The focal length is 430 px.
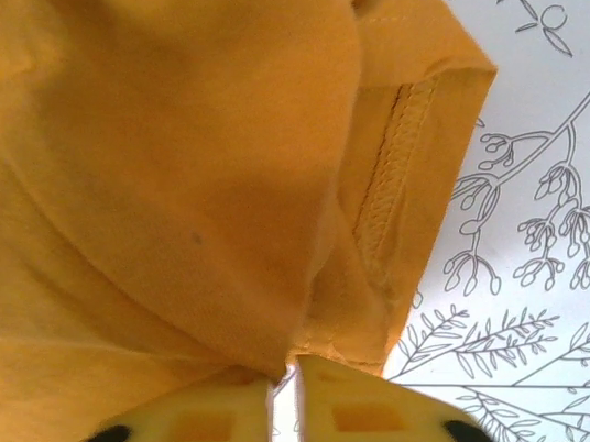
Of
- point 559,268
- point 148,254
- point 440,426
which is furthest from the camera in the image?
point 559,268

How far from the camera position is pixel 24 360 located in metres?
0.111

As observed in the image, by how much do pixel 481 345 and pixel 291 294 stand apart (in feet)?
0.214

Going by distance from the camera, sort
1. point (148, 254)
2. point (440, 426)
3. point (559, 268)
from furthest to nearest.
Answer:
point (559, 268) → point (148, 254) → point (440, 426)

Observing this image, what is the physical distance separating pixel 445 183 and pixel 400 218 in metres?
0.016

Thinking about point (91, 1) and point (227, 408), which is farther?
point (91, 1)

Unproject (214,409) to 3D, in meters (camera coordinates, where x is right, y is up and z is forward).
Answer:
(-0.014, -0.031, 0.072)

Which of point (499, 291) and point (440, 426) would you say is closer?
point (440, 426)

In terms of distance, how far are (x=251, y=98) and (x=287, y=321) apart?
0.055 meters

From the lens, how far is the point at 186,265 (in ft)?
0.328

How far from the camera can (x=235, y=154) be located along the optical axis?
0.107 metres

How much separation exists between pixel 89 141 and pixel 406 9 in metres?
0.086

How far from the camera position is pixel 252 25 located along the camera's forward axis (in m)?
0.102

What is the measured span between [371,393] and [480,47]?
0.096 m

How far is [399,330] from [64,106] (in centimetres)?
10.7

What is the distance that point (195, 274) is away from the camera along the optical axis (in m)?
0.100

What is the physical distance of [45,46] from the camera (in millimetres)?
100

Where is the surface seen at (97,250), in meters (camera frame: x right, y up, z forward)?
(-0.047, -0.007, 0.100)

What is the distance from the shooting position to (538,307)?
0.130 metres

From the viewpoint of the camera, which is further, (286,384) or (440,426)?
(286,384)

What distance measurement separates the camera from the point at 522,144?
4.81 inches

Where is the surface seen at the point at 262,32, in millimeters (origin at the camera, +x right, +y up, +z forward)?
(-8, 46, 102)

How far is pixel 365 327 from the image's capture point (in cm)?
11.8
